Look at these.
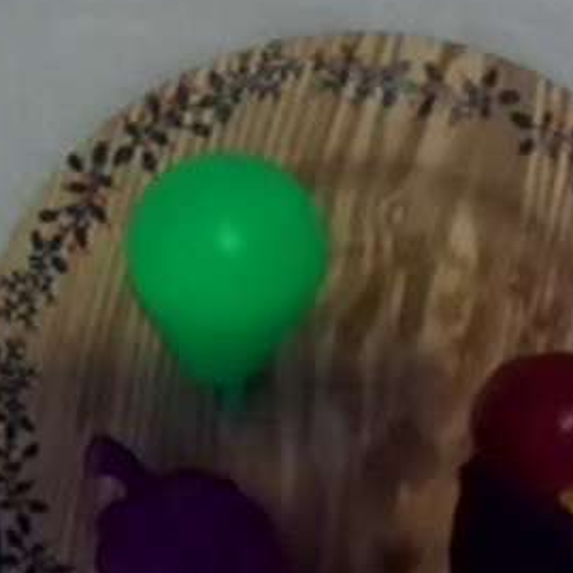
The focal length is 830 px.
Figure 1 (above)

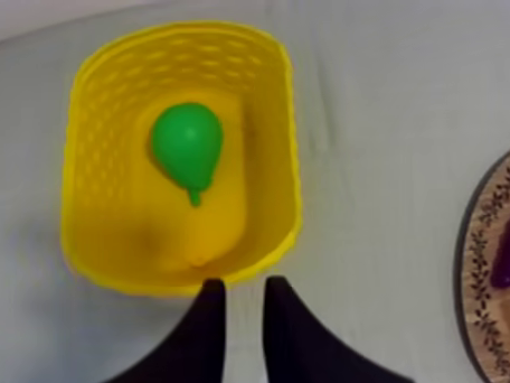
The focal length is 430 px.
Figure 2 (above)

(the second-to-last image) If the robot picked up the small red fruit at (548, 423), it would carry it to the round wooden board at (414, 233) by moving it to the left in the frame.
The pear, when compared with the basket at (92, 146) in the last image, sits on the right.
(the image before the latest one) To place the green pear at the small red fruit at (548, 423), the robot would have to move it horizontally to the right in the image.
